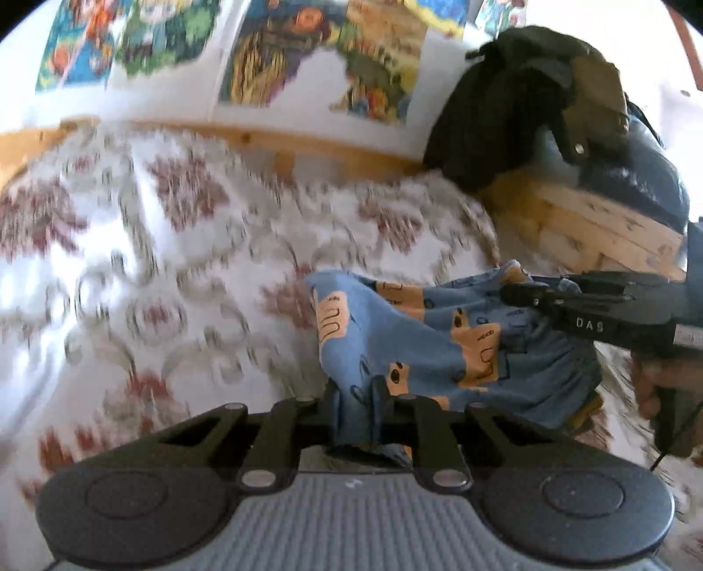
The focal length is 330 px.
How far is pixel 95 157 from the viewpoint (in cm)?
34.3

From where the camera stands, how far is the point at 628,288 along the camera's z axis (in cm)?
17.9

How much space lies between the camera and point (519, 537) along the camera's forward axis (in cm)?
3.9

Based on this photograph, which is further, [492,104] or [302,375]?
[492,104]

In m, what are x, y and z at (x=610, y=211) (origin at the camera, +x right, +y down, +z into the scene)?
(0.564, -0.205, 0.532)

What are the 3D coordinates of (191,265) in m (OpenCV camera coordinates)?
(-0.210, -0.050, 0.382)

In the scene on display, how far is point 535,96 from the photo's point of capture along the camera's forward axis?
1.687 feet

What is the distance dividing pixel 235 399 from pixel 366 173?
0.74 meters

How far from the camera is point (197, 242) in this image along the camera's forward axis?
415mm

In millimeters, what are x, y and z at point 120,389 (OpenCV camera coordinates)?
(-176, 64, 192)

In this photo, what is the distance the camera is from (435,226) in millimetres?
640

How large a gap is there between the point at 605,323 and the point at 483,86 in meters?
0.75

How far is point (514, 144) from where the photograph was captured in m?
0.61

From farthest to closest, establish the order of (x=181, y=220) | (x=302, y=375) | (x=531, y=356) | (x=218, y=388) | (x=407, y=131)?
(x=407, y=131)
(x=181, y=220)
(x=302, y=375)
(x=218, y=388)
(x=531, y=356)

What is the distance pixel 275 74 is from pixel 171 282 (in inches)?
25.25

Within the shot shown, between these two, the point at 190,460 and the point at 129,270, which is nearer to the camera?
the point at 190,460

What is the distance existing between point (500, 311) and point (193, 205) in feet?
1.47

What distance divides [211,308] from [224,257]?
12.5cm

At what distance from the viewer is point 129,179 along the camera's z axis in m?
0.36

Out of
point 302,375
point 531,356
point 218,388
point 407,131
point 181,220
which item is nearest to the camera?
point 531,356

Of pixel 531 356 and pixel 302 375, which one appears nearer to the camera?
pixel 531 356

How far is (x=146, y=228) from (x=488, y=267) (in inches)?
22.12

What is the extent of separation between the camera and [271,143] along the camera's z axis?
69.8cm
